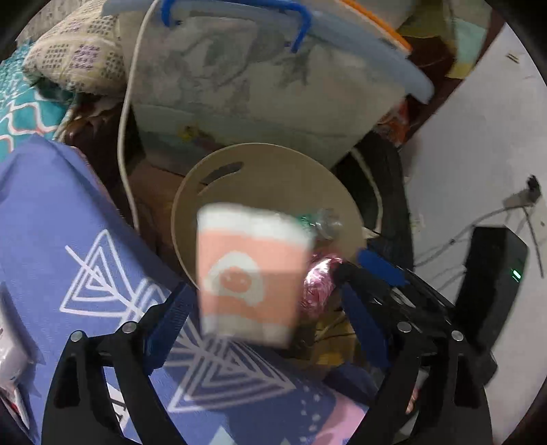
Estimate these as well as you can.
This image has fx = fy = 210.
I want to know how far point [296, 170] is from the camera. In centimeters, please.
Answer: 26.2 cm
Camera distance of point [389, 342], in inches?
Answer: 2.5 in
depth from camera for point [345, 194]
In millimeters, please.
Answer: 251 mm
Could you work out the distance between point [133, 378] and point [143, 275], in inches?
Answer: 4.0 in
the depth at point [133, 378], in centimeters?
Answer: 4.3 cm
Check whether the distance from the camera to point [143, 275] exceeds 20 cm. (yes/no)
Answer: No
